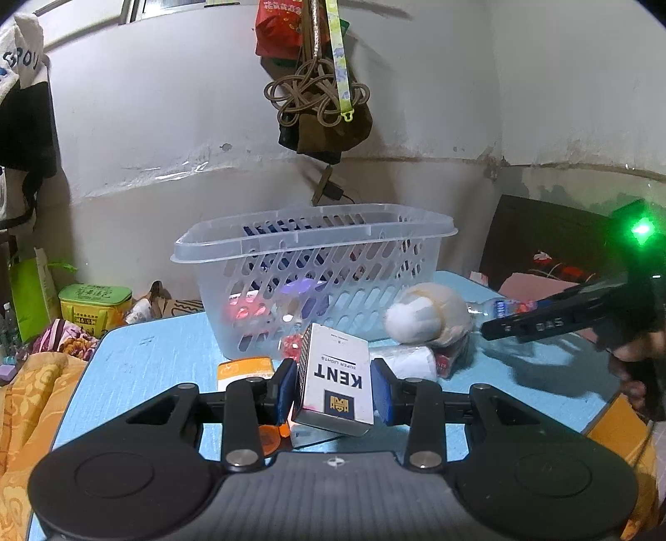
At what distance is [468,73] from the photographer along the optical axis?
39.43 inches

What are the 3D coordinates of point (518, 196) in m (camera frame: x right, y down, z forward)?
(0.821, -0.427, 1.140)

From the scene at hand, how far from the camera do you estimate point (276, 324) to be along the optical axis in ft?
0.934

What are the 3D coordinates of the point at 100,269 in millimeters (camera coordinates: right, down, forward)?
(-822, -86, 876)

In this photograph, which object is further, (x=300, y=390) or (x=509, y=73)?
(x=509, y=73)

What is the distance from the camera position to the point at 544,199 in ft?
3.302

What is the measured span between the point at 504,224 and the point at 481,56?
0.805 m

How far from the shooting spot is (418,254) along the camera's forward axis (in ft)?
0.963

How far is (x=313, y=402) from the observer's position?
124 millimetres

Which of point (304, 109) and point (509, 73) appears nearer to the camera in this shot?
point (304, 109)

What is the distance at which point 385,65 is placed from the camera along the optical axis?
0.924 m

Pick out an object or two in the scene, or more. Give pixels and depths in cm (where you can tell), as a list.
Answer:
- orange box [246, 371]
- blue table [137, 366]: 28.7 cm
- white packet [408, 360]: 22.5 cm
- white KENT cigarette pack [335, 377]: 13.9 cm
- clear plastic basket [308, 266]

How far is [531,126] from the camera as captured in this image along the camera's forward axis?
0.960 metres

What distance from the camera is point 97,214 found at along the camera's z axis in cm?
81.5

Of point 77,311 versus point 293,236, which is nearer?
point 293,236

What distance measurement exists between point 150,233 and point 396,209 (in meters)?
0.861

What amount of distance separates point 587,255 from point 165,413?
1.155 metres

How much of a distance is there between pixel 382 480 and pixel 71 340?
0.980 m
